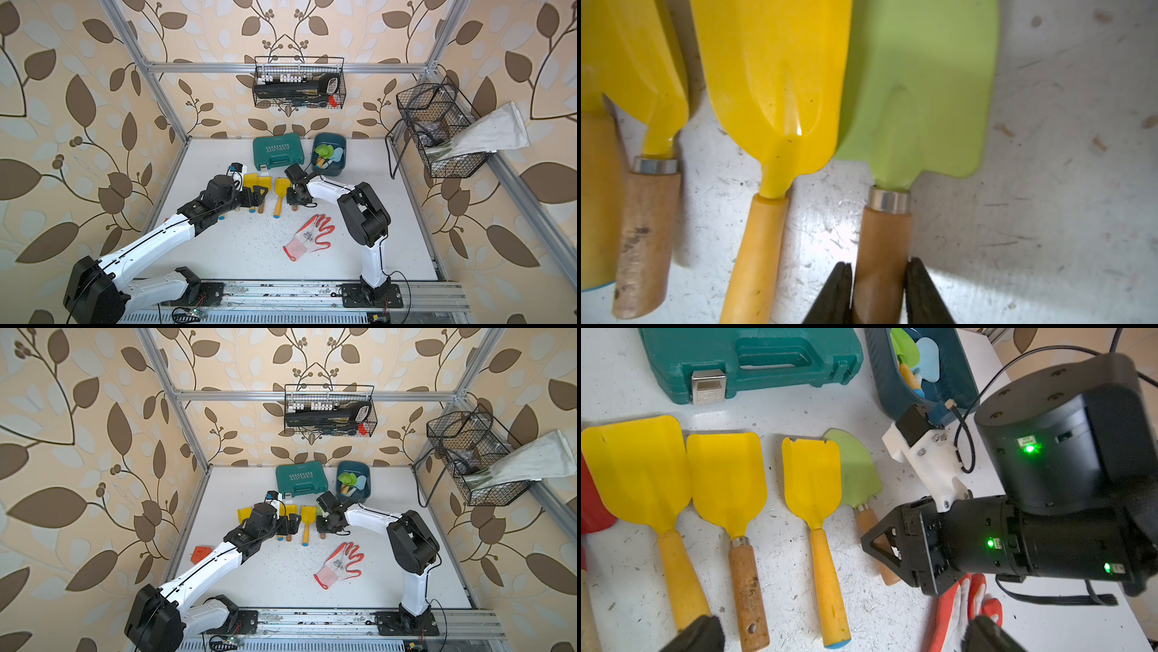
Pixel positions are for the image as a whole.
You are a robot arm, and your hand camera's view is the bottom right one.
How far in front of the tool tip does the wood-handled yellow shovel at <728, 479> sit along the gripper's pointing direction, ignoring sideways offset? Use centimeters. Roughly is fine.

Approximately 18 cm.

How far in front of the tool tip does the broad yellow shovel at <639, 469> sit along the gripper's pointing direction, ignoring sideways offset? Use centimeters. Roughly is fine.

Approximately 15 cm.

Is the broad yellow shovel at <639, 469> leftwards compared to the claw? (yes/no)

Yes.

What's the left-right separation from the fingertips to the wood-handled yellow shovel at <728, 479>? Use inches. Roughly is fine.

Left 5 in.

